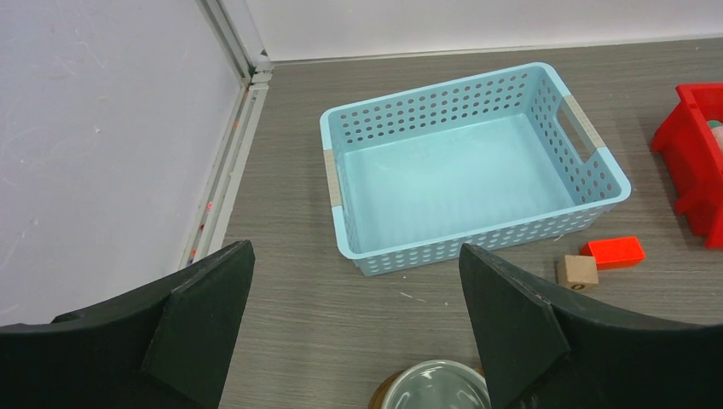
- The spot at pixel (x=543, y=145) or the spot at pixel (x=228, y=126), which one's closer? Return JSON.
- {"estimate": "spot at pixel (x=543, y=145)"}
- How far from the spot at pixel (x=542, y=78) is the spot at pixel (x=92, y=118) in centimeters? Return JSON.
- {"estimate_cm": 52.6}
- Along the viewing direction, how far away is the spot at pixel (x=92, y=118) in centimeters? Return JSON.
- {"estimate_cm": 39.4}
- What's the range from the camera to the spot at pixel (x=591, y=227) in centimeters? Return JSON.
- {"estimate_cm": 42.9}
